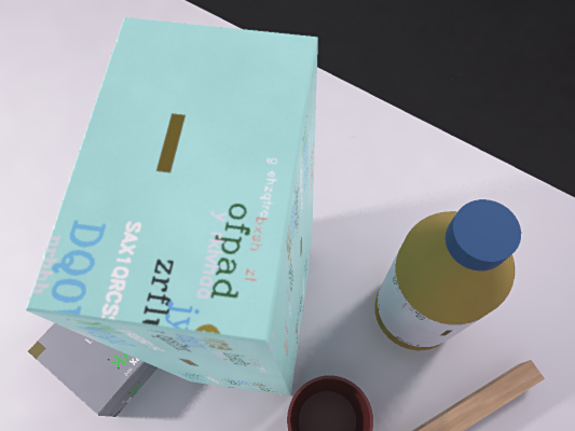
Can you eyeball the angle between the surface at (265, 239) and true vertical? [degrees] 90 degrees.
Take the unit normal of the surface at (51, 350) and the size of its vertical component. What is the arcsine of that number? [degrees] 90 degrees.
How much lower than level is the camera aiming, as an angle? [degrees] 65 degrees.
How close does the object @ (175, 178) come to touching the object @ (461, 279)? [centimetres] 5.1 centimeters.
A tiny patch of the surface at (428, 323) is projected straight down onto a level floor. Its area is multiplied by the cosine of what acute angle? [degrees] 90 degrees.
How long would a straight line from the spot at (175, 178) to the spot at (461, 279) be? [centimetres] 14.4 centimeters.
